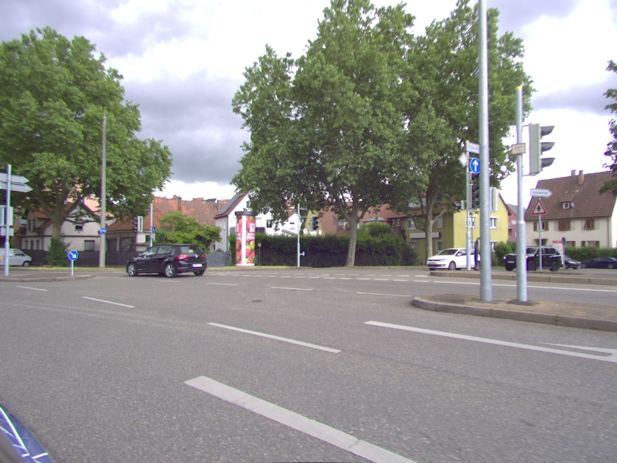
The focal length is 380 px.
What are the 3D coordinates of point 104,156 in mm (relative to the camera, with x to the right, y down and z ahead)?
(-15914, -5689, 30200)

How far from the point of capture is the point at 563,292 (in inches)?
364

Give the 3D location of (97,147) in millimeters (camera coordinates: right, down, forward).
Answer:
(-16617, -6421, 30545)

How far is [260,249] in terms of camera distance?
3936 centimetres

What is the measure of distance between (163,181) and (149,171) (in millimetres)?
4261

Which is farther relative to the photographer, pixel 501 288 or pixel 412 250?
pixel 412 250

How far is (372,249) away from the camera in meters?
38.9

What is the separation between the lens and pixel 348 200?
36.2m

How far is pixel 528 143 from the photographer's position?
7121mm

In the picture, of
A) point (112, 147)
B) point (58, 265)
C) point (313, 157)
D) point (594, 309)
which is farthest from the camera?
point (58, 265)

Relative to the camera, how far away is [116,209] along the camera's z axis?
34742mm

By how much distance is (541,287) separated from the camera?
10.1 m

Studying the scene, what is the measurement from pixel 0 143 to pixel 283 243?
23505 mm

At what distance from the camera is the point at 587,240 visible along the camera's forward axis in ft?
167

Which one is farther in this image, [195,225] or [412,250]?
[412,250]

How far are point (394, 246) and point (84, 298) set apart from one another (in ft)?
105

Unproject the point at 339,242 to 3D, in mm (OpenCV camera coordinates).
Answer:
(3169, 1132, 39060)

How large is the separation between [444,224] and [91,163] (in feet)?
118

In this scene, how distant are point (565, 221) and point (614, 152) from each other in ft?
118

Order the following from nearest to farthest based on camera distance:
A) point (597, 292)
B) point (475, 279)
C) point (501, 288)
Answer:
point (597, 292), point (501, 288), point (475, 279)

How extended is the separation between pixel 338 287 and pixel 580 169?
2314 inches

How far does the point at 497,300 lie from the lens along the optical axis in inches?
287

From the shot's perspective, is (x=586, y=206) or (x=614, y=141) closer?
(x=614, y=141)
